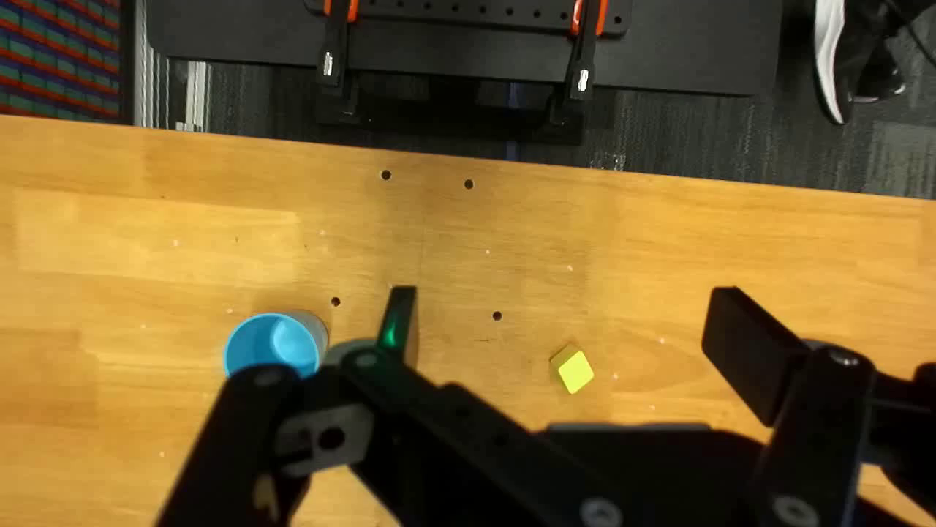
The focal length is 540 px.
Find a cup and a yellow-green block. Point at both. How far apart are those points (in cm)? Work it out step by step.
Cup: at (278, 337), depth ~ 52.2 cm
Yellow-green block: at (570, 363), depth ~ 51.5 cm
Gap across the image ~ 28.4 cm
Depth gap = 52.2 - 51.5 = 0.7 cm
Straight-line distance = sqrt(gap across the image**2 + depth gap**2) = sqrt(28.4**2 + 0.7**2) = 28.4 cm
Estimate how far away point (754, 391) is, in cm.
13.6
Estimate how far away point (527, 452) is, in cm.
8.1
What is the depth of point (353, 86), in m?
0.525
